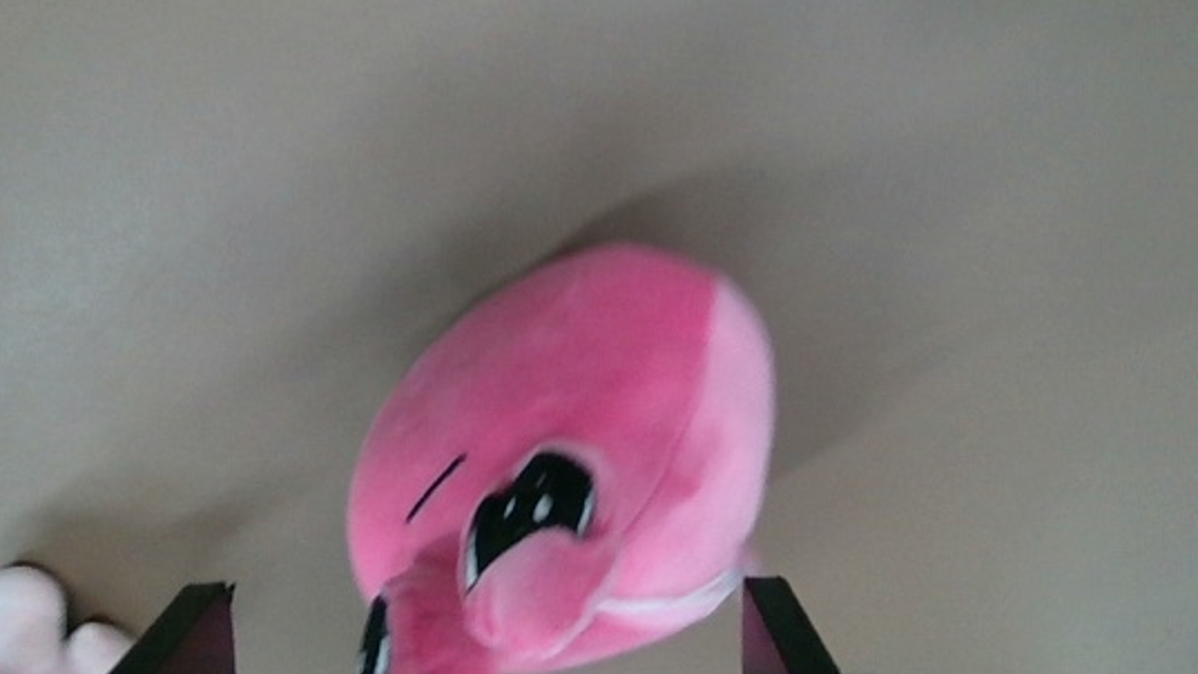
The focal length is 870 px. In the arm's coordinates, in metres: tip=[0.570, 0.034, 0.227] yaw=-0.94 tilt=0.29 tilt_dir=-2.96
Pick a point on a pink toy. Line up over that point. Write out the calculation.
Pink toy: pixel (556, 485)
Going straight down, the gripper lands at: (569, 271)
Offset right in the picture ≈ 0.006 m
Offset up in the picture ≈ -0.022 m
Picture right, in the arm's axes = (cos(yaw), sin(yaw)) = (cos(-0.94), sin(-0.94)) = (0.590, -0.808)
Picture up, in the arm's axes = (-sin(yaw), cos(yaw)) = (0.808, 0.590)
Move = offset right × picture right + offset up × picture up = 0.006 × (0.590, -0.808) + (-0.022) × (0.808, 0.590) = (-0.014, -0.018) m
New position = tip + move = (0.570, 0.034) + (-0.014, -0.018) = (0.556, 0.016) m
Length of the move = √((-0.014)² + (-0.018)²) = 0.023 m
Lined up before moving (within 0.02 m)? 0.023 ≥ 0.02, so no
